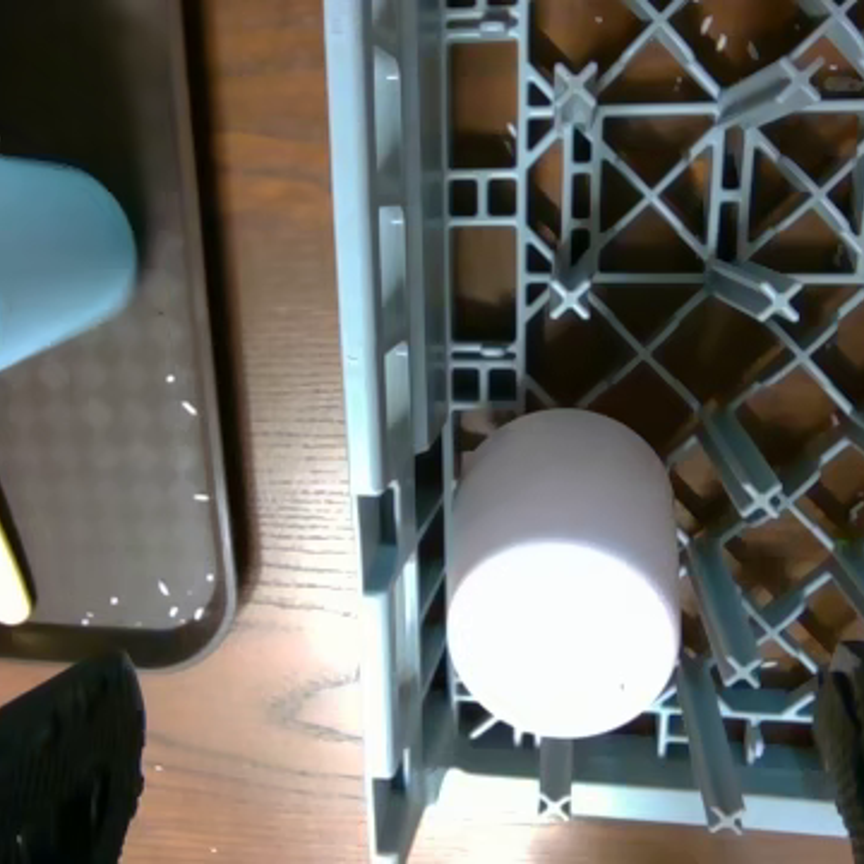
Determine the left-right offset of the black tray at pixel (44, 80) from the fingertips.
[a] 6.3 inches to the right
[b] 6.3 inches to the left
b

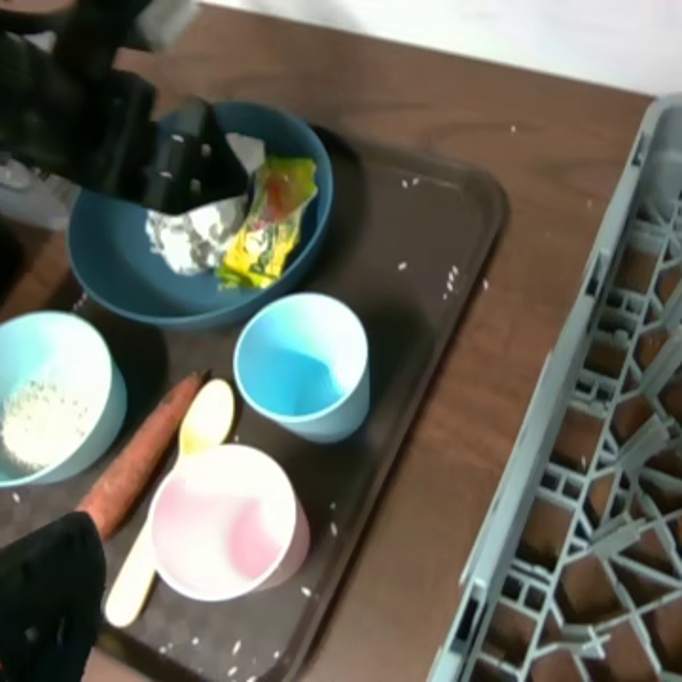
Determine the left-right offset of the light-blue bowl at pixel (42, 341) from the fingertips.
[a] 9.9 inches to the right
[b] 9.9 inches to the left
b

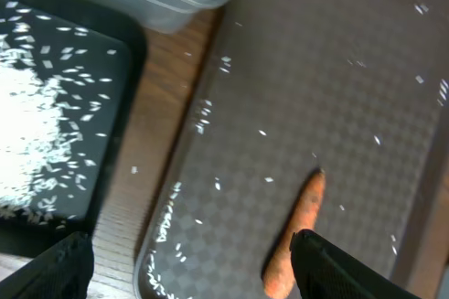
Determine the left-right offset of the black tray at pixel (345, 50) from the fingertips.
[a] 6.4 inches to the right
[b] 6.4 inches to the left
a

